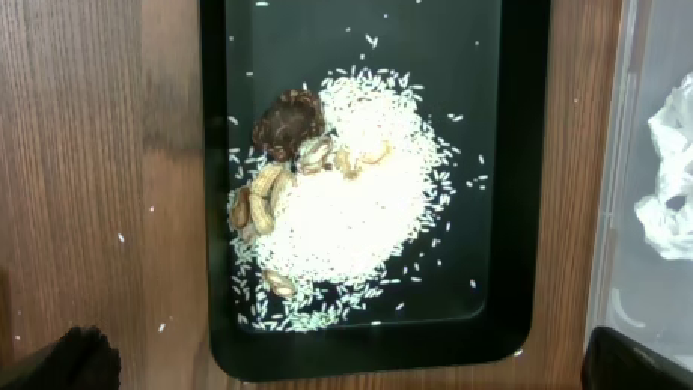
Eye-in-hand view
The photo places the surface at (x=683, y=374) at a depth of 72 mm.
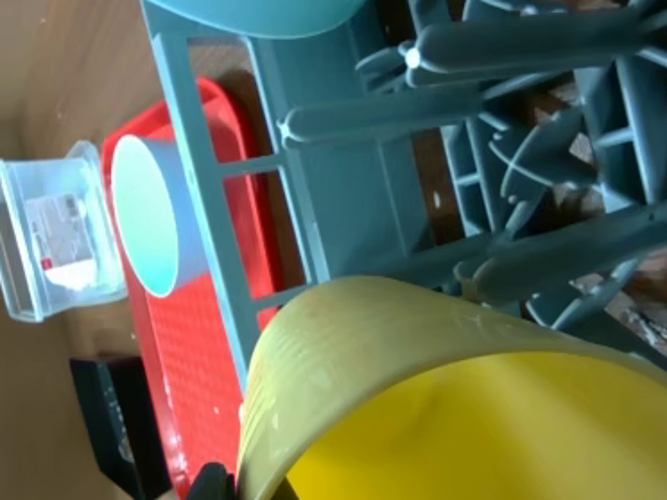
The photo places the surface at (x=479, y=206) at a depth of 232 mm.
